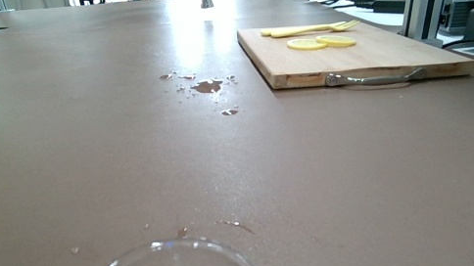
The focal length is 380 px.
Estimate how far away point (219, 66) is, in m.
0.541
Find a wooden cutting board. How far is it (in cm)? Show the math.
Location: (381, 52)
Endpoints: (252, 59), (441, 49)
Size in the image = √((441 − 252)² + (59 − 49)²) = 189 px
True size ≈ 24.6 cm
Distance from the camera = focal length × true size / size in the image = 380 × 24.6 / 189 = 49.5 cm
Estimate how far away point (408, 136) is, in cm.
30.7
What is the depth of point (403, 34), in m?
0.615
